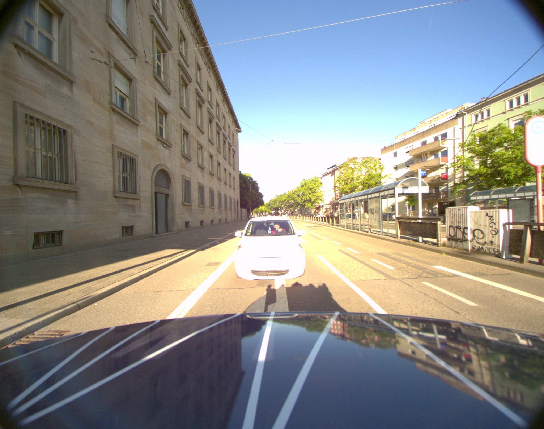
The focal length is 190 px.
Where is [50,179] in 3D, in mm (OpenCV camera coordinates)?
(-7344, -1218, 6298)

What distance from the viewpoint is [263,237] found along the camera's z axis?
6.21 m

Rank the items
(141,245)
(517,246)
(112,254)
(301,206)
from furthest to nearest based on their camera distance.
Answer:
(301,206) > (141,245) > (112,254) > (517,246)

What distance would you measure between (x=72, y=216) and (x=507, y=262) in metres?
14.0

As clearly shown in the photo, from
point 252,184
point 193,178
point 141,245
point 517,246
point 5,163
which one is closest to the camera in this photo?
point 517,246

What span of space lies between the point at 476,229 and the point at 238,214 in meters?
37.2

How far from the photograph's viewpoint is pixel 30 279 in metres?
4.78

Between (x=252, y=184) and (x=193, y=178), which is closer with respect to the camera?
(x=193, y=178)

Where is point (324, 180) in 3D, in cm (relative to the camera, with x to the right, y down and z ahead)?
(1859, -1306, 6958)

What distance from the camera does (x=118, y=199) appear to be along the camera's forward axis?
9079 millimetres

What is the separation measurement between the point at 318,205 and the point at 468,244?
6967 cm

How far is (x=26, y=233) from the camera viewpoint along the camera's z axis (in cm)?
575

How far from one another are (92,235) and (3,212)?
2.69 meters

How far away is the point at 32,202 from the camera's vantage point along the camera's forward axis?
5906 millimetres

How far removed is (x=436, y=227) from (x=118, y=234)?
13560mm

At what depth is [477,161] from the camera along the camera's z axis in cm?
2192

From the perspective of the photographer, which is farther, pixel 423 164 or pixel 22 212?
pixel 423 164

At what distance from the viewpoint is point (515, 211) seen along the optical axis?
1390cm

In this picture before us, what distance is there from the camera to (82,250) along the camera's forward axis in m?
7.37

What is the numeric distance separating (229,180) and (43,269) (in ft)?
90.4

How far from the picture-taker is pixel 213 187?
23352 mm

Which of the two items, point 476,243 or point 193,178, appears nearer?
point 476,243

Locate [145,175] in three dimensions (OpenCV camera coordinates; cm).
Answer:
(-743, -239, 1110)
